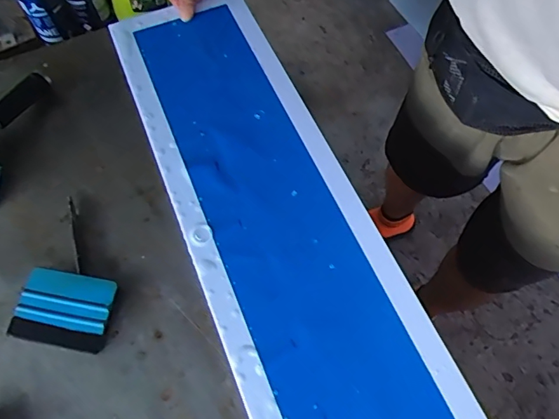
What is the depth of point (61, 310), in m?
0.475
